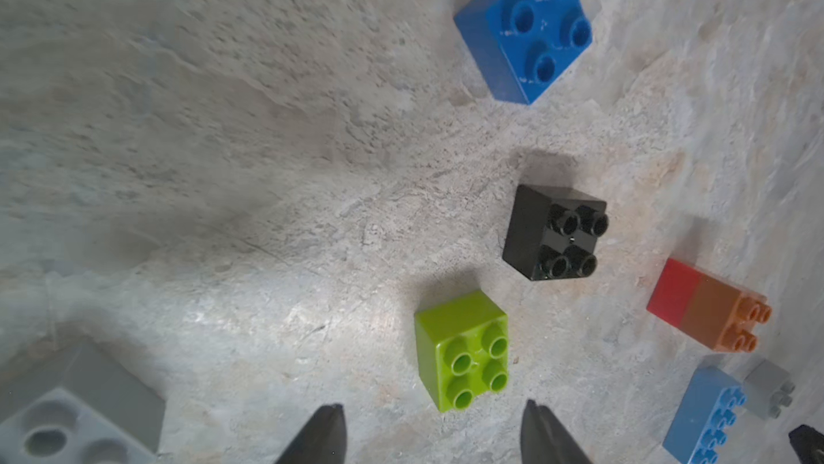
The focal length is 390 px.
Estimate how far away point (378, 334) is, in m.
0.14
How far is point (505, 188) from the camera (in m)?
0.15
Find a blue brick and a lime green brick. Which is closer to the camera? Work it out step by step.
Blue brick: pixel (522, 25), depth ≈ 11.3 cm
Lime green brick: pixel (465, 328), depth ≈ 14.1 cm
Comparison: 11.3 < 14.1
Answer: blue brick
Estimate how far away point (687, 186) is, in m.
0.20
